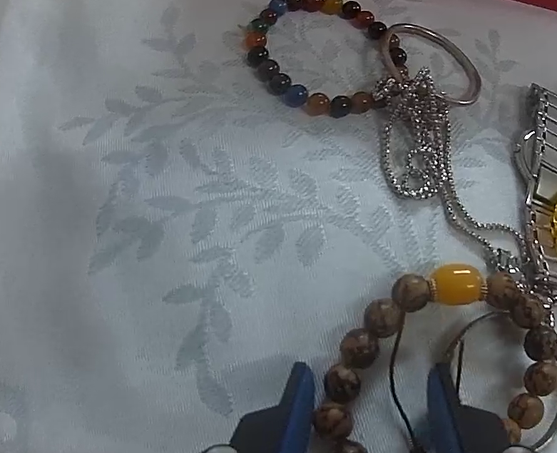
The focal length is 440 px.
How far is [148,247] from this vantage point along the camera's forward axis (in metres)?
0.132

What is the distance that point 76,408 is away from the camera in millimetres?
114

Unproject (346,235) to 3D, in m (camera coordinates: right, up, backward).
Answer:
(0.021, -0.003, -0.136)

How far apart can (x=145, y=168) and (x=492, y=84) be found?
0.466 ft

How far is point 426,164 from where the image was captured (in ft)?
0.482

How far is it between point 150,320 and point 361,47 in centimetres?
12.9

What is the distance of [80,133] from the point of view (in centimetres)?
14.7

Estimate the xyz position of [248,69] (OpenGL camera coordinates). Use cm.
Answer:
(-1.3, 5.9, -15.9)

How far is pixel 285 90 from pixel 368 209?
0.173 ft

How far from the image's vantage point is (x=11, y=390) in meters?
0.115

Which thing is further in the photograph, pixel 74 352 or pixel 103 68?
pixel 103 68

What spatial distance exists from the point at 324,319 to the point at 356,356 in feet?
0.050

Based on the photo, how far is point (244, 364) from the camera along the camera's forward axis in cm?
12.1

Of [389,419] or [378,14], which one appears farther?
[378,14]

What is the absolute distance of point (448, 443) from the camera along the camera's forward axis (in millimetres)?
78

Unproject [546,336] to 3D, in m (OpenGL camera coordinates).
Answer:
(0.083, -0.034, -0.115)

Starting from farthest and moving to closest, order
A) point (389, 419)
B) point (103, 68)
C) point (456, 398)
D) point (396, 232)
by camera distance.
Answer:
point (103, 68) → point (396, 232) → point (389, 419) → point (456, 398)

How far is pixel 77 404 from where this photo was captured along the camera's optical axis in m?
0.114

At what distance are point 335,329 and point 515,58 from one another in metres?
0.152

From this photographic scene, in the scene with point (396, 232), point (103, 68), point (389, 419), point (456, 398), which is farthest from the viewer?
point (103, 68)

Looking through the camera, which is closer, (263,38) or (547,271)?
(547,271)

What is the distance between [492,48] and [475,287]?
12.1 cm

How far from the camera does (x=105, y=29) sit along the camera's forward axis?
16.6 centimetres
